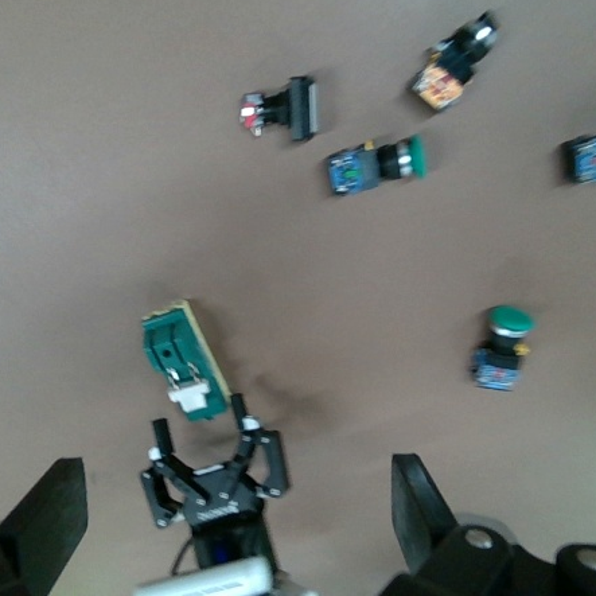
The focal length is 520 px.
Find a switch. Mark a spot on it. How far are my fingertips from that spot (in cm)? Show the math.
Where the fingertips would meet: pixel (239, 464), depth ≈ 16.4 cm
Switch: pixel (184, 353), depth ≈ 48.7 cm
Ahead = object depth − fingertip depth = 48.7 − 16.4 = 32.3 cm
Right of the fingertips ≈ -7.2 cm
Down from the fingertips ≈ 1.3 cm
Straight-line distance = √(ahead² + right² + down²) = √(32.3² + (-7.2)² + 1.3²) = 33.1 cm
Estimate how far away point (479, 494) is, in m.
0.579
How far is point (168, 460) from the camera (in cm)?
46.0
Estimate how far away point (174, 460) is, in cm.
46.4
